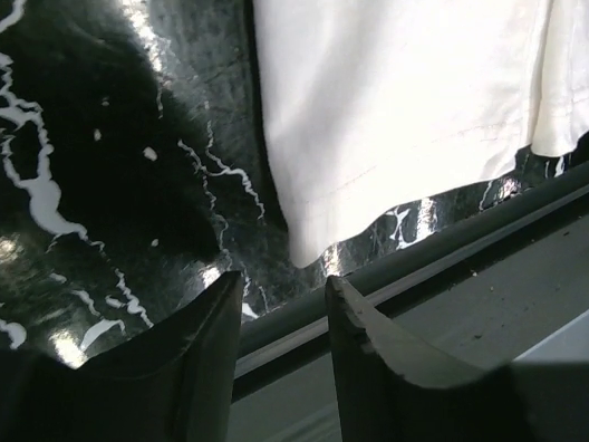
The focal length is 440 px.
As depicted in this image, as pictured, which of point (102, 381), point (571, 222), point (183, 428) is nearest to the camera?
point (102, 381)

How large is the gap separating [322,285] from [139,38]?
0.393 ft

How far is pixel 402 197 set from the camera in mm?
178

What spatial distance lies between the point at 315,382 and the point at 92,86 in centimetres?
17.1

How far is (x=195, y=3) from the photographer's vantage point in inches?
4.44

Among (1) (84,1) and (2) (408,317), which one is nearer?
(1) (84,1)

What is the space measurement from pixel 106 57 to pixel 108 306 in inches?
3.06

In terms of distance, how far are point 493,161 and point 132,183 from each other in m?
0.154

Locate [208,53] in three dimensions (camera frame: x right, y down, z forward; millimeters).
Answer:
(-24, -46, 120)

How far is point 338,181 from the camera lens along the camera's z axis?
0.507 feet

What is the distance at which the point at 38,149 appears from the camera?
0.110m

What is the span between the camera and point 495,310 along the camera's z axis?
0.281 meters

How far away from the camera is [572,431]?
30mm

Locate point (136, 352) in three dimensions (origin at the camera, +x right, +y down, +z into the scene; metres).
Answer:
(-0.028, 0.024, 0.077)

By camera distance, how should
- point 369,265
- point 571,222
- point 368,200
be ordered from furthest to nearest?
point 571,222
point 369,265
point 368,200

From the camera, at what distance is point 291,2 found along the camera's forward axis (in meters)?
0.124

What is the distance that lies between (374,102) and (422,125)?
2.6cm

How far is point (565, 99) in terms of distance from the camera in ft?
0.658

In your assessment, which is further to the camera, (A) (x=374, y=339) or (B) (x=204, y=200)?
(B) (x=204, y=200)

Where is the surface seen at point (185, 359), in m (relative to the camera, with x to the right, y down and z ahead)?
(-0.019, 0.024, 0.074)

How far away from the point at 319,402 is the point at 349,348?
158 mm

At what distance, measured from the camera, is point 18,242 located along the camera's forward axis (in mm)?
118

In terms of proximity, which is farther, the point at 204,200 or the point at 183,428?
the point at 204,200
